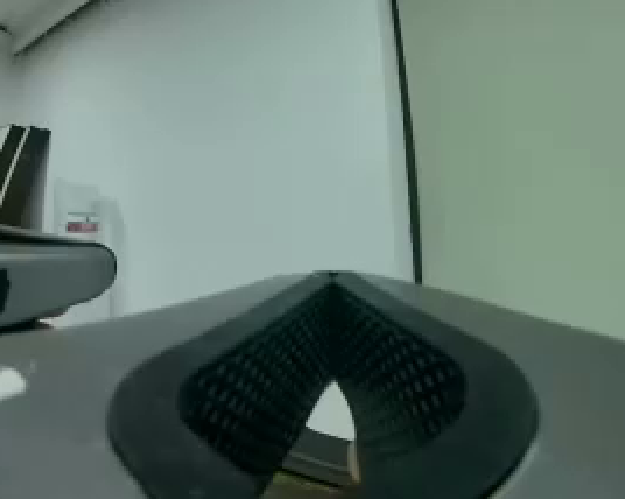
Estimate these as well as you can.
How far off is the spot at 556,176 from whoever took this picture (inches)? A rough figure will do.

39 inches

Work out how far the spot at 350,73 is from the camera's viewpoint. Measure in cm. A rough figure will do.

107 centimeters

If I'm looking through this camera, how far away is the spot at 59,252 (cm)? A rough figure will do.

16 centimeters

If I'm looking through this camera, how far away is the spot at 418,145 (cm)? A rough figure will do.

119 centimeters

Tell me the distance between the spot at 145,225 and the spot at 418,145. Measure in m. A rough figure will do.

1.33 meters

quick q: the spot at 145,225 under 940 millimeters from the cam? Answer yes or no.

no

